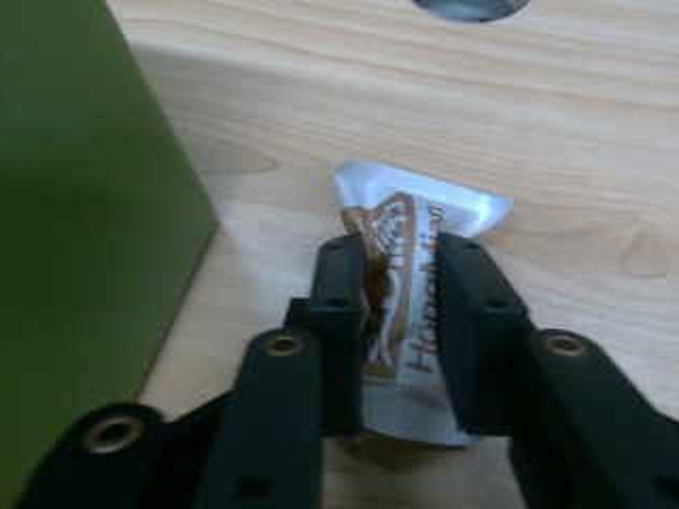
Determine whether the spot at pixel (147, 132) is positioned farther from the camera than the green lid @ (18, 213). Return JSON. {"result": true}
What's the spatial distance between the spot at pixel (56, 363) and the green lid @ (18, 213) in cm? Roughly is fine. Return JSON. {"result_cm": 3}
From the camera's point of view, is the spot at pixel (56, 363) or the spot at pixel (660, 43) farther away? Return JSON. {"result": "spot at pixel (660, 43)"}
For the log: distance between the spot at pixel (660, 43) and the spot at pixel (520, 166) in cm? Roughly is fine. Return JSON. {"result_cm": 8}
